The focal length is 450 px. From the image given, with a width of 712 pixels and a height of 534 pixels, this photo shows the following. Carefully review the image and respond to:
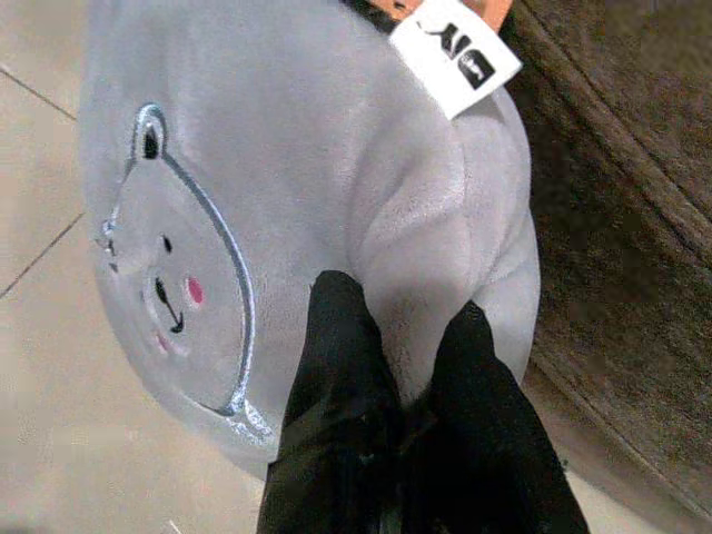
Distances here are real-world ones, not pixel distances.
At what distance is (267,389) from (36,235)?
51.3 cm

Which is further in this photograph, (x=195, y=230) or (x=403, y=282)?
(x=195, y=230)

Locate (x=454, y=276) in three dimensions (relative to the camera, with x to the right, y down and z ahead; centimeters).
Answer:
(1.5, 0.2, 7.1)

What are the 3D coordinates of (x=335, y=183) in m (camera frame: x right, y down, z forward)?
(-0.004, -0.016, 0.091)

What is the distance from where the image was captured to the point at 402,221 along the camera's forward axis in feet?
0.253

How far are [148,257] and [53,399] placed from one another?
410mm

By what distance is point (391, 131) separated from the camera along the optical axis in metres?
0.082

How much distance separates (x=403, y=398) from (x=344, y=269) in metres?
0.036

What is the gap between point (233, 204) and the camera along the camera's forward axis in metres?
0.108

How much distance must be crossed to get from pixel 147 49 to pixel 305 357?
102mm

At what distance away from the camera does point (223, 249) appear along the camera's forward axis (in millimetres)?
112

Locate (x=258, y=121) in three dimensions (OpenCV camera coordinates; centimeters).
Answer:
(-2.2, -3.1, 9.9)

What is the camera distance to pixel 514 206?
3.31 inches

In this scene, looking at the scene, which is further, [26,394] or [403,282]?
[26,394]

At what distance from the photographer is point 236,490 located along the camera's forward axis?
1.373 feet

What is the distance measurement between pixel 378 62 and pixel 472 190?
2.9 centimetres

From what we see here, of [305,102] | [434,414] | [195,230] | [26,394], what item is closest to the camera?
[434,414]

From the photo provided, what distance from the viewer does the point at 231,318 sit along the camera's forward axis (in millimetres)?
116

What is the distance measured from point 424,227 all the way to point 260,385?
0.068 metres

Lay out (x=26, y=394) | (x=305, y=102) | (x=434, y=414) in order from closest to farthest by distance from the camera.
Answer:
(x=434, y=414) < (x=305, y=102) < (x=26, y=394)

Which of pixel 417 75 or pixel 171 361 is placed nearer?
pixel 417 75

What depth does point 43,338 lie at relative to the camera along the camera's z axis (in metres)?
0.462

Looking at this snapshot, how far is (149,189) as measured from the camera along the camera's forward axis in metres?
0.126
